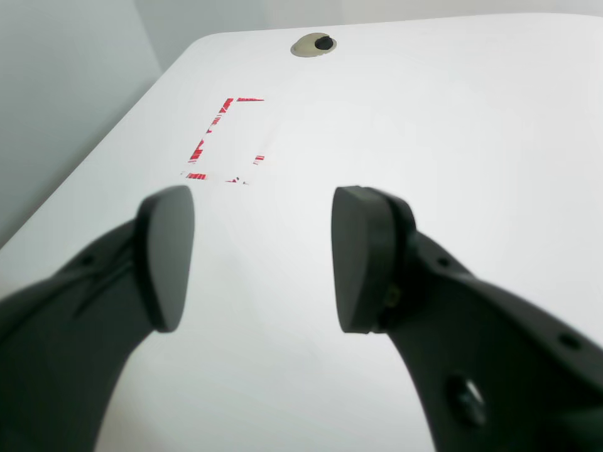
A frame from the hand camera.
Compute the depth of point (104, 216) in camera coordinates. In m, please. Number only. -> 0.33
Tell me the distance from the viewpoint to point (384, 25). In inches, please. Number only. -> 21
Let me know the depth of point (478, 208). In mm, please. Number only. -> 275
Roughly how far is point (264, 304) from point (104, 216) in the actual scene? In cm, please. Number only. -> 20
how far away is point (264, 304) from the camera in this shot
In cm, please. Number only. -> 24
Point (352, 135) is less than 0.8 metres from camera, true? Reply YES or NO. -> YES
